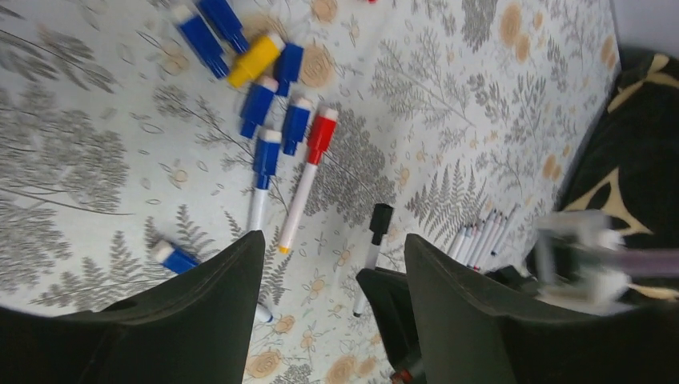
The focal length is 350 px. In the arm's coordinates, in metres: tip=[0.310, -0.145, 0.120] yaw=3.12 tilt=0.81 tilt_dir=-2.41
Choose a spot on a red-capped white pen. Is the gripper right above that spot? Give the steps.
Red-capped white pen: pixel (303, 188)
Going straight down, the gripper lands at: (238, 178)
Gap right in the image ≈ 0.046 m
Gap up in the image ≈ -0.015 m
Image right, in the arm's axes = (cos(yaw), sin(yaw)) = (cos(3.12), sin(3.12)) = (-1.000, 0.022)
Image up, in the arm's axes = (-sin(yaw), cos(yaw)) = (-0.022, -1.000)
Move = gap right * image right + gap up * image up = 0.046 * (-1.000, 0.022) + (-0.015) * (-0.022, -1.000) = (-0.046, 0.016) m
Target = tip + move = (0.310, -0.145) + (-0.046, 0.016) = (0.264, -0.129) m
Distance to move = sqrt((-0.046)^2 + 0.016^2) = 0.049 m
Lined up (within 0.02 m)? 0.049 >= 0.02, so no
